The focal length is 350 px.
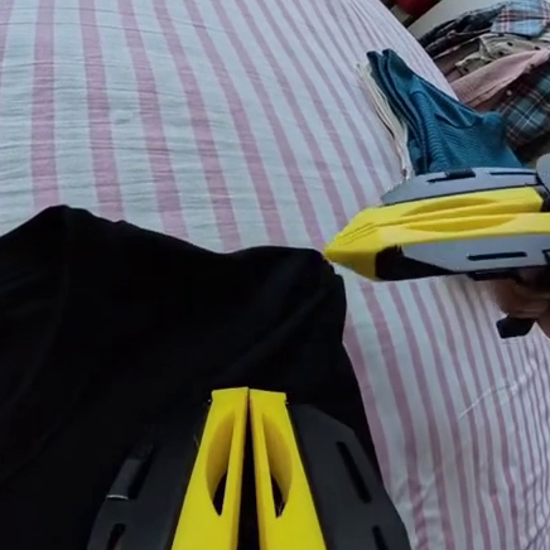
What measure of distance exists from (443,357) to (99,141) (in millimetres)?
377

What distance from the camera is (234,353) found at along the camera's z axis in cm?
21.7

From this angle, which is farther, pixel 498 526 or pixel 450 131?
pixel 450 131

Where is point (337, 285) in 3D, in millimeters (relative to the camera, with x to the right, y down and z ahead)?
(48, 7, 278)

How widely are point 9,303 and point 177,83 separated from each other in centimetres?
24.0

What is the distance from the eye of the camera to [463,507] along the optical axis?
0.991ft

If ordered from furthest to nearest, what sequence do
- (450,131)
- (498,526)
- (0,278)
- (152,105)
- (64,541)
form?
1. (450,131)
2. (498,526)
3. (152,105)
4. (0,278)
5. (64,541)

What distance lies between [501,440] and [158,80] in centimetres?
55.4

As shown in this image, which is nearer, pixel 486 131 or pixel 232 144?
pixel 232 144

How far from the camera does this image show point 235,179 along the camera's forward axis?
290mm

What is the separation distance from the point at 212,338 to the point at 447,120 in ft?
1.76

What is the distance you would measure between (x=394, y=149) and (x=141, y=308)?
0.42 metres

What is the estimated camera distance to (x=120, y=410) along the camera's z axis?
165 millimetres

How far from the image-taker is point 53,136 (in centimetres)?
21.7

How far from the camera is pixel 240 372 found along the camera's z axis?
0.21m

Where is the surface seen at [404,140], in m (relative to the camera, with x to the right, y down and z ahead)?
(0.174, -0.191, 0.472)

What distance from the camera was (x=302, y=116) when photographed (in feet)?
1.26

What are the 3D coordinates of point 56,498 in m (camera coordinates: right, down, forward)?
(-0.110, 0.104, 0.128)

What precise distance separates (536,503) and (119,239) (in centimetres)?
66.1

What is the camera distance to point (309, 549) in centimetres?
5.8

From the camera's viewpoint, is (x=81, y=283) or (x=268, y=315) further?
(x=268, y=315)

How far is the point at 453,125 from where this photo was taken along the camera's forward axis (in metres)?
0.55

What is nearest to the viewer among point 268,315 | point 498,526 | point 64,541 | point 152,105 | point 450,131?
point 64,541
